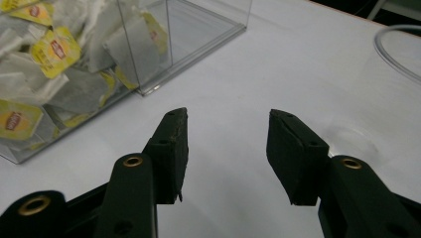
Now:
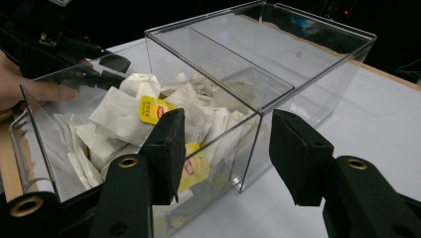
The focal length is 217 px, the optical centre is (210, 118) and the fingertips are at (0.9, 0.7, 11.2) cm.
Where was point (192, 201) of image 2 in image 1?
[79, 96]
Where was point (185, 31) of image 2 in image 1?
out of view
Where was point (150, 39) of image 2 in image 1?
out of view
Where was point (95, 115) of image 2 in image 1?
out of view
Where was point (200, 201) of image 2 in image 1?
[90, 98]
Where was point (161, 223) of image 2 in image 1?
[35, 110]
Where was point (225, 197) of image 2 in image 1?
[127, 101]
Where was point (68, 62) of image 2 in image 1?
out of view
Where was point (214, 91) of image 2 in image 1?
out of view
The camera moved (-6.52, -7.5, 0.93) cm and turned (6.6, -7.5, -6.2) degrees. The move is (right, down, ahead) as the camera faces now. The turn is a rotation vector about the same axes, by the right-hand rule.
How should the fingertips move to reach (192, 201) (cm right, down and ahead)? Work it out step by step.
Match in image 1: (79, 96)
Lens distortion: small
Corrected for the turn = (79, 96) rotated by (-6.6, 7.5, 6.2) degrees = (117, 110)
Shift in y = 110 - 201 = -91 px
Pixels from centre = 110 - 118 = -8 px
Depth = (focal length · move down - pixels from centre · move ahead) / shift = (217 · (-7.5) - (-8) · 0.93) / (-91) = (-1627.5 - (-7.44)) / (-91) = -1620.06 / (-91) = 17.8 cm
Right of the camera = (x - centre x) · depth / focal length = (192 - 210) · 17.8 / 217 = -1.5 cm
Down from the camera = (y - centre y) · depth / focal length = (201 - 118) · 17.8 / 217 = 6.8 cm
Offset = (right, down, depth) - fingertips = (-1.5, 6.8, 17.8) - (0.9, 0.7, 11.2) = (-2.4, 6.1, 6.6) cm
Between the fingers? no
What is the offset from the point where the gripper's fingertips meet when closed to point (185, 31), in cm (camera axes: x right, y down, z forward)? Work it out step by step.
Match in image 1: out of view, so can't triangulate
Estimated depth ≈ 23.8 cm
Right of the camera ≈ -2.8 cm
Down from the camera ≈ -9.7 cm
Offset = (right, down, depth) - fingertips = (-2.8, -9.7, 23.8) - (0.9, 0.7, 11.2) = (-3.7, -10.4, 12.6) cm
Between the fingers? no
